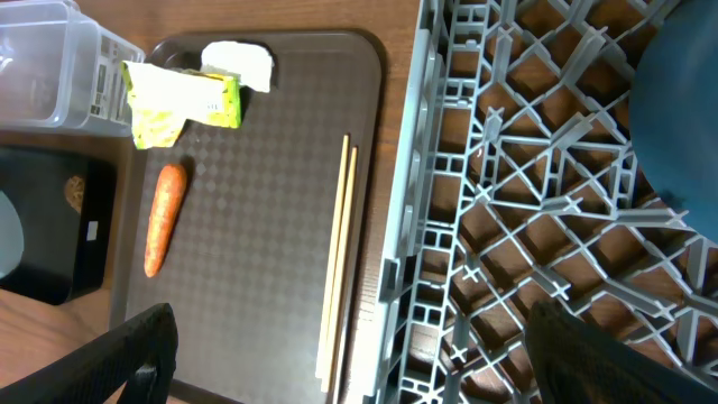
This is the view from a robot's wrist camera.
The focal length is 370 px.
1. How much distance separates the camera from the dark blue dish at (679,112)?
0.209 metres
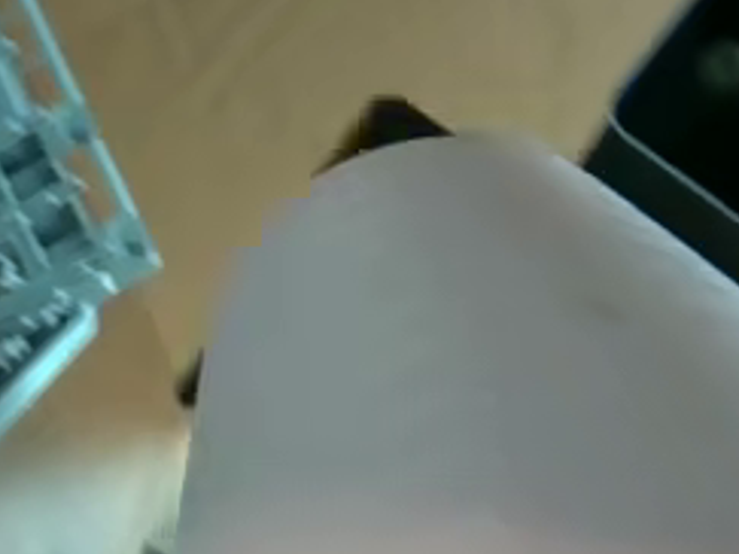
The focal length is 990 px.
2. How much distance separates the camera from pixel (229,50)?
0.889 metres
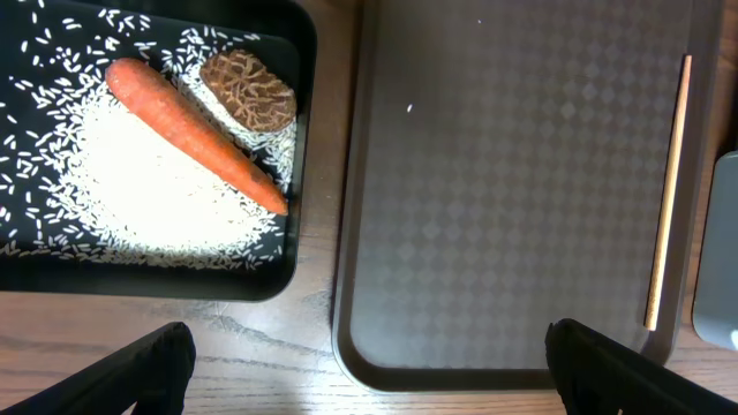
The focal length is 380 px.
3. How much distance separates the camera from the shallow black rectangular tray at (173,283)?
0.252 metres
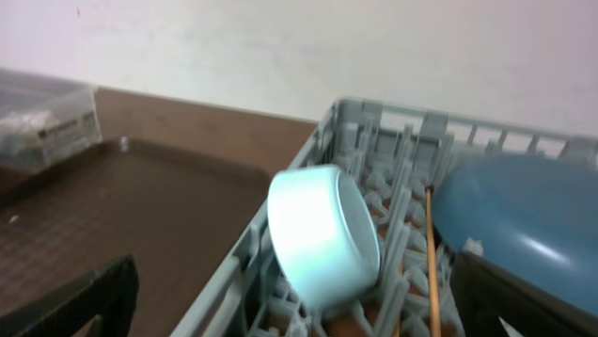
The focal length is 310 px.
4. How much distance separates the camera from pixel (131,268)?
0.085 metres
